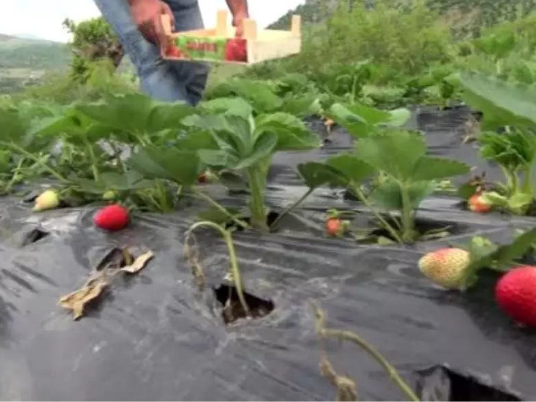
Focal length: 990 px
Width across the green strawberry at <445, 267>, please.
3.0 cm

What's the range from the camera to the green strawberry at <445, 267>?
62.2 cm

Estimate the distance that separates the ripe red strawberry at <530, 296> and the green strawberry at <445, 267>.
7.3 cm

